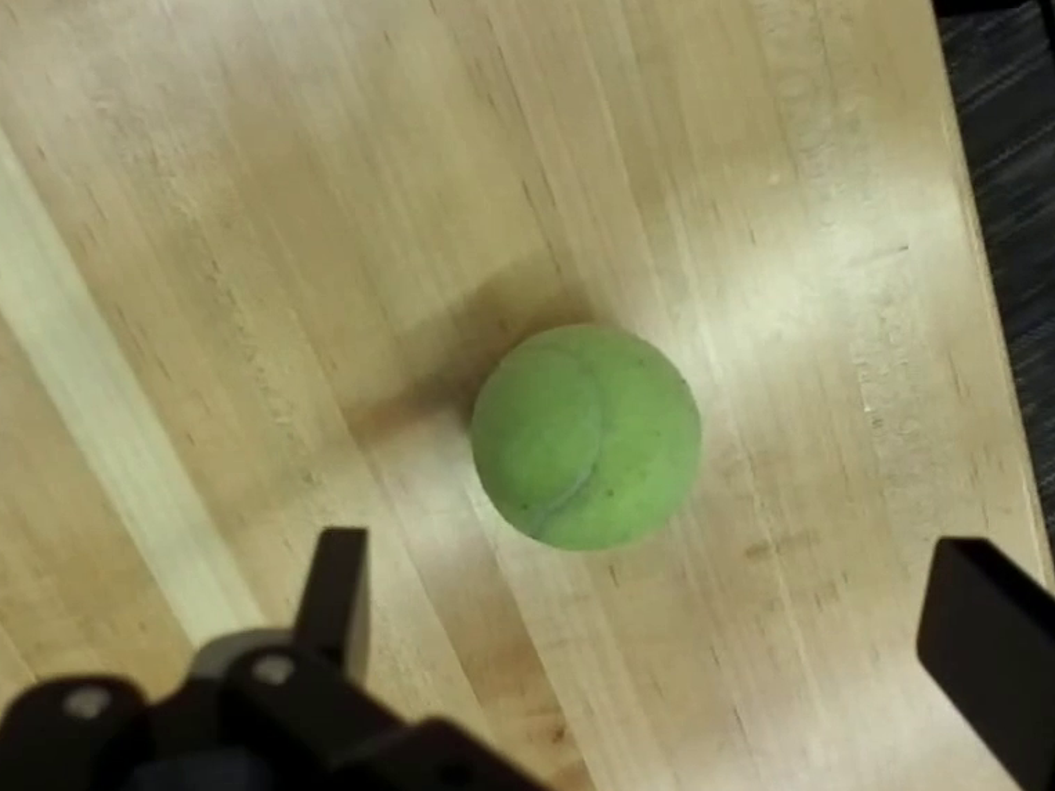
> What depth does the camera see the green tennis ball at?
26.1 centimeters.
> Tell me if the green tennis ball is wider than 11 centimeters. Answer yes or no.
No.
